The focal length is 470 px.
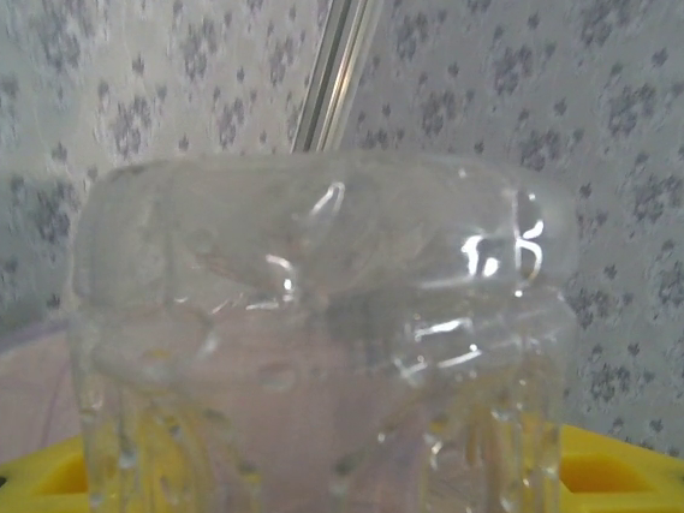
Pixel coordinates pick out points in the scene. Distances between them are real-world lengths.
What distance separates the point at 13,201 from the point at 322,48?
1.155 feet

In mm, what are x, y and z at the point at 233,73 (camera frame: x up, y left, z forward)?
(170, 101, 435)

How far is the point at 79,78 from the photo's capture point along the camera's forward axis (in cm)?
31.4

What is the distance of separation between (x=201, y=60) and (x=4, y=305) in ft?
0.814

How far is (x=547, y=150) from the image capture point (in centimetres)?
46.8

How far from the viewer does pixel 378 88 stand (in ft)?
1.757

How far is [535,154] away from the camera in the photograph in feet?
1.553

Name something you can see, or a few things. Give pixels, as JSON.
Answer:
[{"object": "clear bottle", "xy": [322, 312]}]

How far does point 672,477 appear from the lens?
0.062 meters

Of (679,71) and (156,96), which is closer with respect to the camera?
(156,96)

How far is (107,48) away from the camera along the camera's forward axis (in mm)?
321

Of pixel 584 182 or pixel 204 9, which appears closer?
pixel 204 9

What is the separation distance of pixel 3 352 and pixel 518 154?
0.455 metres

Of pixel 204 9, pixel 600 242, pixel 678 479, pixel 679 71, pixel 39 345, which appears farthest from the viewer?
pixel 600 242

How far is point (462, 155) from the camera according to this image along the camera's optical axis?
0.509 m

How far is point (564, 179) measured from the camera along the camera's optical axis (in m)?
0.467

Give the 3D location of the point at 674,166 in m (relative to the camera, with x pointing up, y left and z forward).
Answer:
(0.081, -0.300, 0.425)

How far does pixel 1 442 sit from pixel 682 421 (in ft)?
1.839
